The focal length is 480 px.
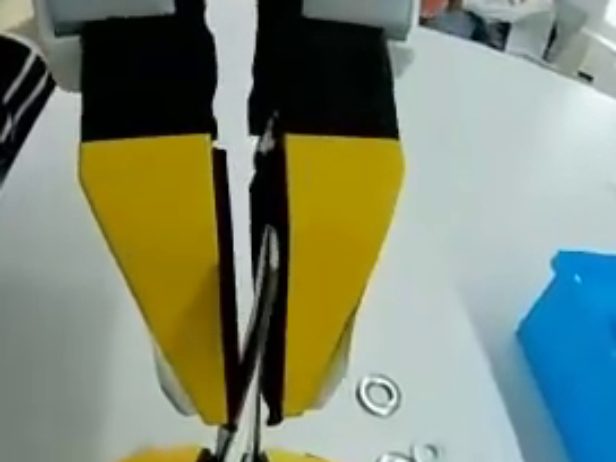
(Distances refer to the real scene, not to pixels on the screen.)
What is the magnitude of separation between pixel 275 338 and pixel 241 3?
25.08 inches

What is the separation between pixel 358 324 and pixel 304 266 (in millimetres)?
153

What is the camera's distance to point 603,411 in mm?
173

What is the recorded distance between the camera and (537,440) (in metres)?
0.192

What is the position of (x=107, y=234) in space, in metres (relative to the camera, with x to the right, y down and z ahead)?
(-0.029, 0.000, 0.066)

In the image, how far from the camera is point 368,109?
0.078m

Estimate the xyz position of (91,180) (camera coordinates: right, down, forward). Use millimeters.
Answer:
(-31, -8, 65)

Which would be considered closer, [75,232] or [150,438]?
[150,438]

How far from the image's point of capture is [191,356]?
0.069 metres

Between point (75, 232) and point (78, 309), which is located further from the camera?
point (75, 232)

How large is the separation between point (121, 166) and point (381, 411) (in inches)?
6.19

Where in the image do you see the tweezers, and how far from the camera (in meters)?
(259, 327), 0.076 meters

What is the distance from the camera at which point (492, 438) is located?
0.188 metres

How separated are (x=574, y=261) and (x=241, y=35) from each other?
16.41 inches

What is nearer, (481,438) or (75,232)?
(481,438)

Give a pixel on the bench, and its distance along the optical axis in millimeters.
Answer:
(506, 202), 353 millimeters

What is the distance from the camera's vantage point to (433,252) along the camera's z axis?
0.909 ft

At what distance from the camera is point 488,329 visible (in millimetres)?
240

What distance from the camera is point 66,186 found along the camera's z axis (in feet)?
0.772
